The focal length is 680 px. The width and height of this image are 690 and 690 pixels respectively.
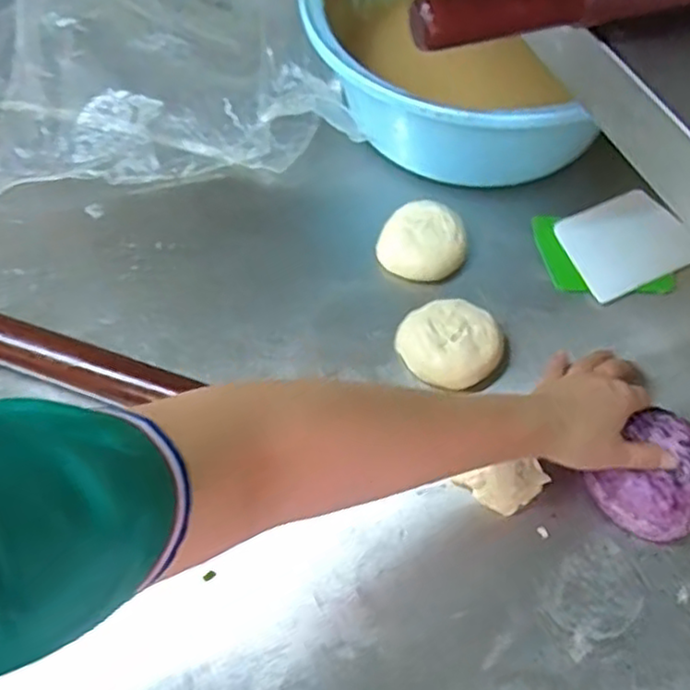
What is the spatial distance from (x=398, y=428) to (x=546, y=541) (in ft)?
0.756

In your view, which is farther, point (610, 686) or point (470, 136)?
point (470, 136)

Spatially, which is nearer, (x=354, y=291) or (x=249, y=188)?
(x=354, y=291)

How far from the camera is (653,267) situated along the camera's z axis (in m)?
0.652

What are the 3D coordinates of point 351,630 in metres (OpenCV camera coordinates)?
(0.005, 0.206, 0.493)

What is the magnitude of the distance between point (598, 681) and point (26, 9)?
0.935 meters

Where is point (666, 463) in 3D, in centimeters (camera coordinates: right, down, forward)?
(23.5, 8.7, 49.8)

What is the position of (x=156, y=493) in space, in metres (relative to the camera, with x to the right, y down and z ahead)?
(-0.071, 0.056, 0.255)

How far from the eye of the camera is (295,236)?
0.701 metres

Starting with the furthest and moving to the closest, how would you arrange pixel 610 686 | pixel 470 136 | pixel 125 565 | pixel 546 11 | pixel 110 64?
pixel 110 64, pixel 470 136, pixel 610 686, pixel 546 11, pixel 125 565

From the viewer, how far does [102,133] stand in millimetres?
738

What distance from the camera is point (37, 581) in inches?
8.33

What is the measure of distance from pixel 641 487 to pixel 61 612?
407mm

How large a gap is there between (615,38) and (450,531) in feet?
1.171

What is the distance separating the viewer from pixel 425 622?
1.618 ft

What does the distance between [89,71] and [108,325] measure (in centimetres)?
33.4

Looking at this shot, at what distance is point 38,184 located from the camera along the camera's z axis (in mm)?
715

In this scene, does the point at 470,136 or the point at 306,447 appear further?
the point at 470,136

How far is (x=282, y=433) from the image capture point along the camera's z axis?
317 mm

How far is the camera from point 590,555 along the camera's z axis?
0.515 m

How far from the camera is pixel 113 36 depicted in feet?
2.605

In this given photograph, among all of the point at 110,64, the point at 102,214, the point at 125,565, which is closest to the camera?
the point at 125,565

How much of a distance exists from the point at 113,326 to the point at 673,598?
52.0cm
